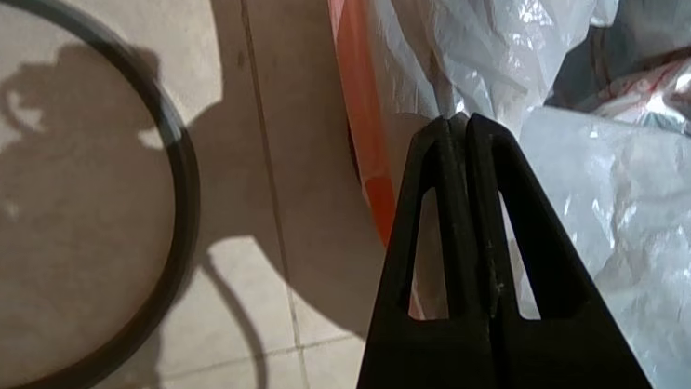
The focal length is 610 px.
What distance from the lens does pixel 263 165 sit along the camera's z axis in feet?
1.29

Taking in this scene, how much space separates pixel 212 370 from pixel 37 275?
0.12 meters

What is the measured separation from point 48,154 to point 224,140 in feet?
0.33

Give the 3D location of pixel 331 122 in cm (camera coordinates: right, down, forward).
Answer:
(-0.8, -4.7, 39.7)

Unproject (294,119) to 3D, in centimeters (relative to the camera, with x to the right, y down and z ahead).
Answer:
(-3.2, -4.8, 39.3)

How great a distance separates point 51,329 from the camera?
1.264ft

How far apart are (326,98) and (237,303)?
0.14 m

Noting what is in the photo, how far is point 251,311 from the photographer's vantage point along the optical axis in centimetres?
40.2

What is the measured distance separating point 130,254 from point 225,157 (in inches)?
3.20

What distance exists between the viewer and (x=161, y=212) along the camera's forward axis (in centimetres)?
38.6

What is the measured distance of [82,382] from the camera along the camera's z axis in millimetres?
387

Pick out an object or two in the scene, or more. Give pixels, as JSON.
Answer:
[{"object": "grey ring", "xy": [178, 194]}]

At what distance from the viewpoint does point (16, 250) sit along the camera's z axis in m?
0.38

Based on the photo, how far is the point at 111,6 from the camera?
366mm

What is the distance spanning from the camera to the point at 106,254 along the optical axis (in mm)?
384
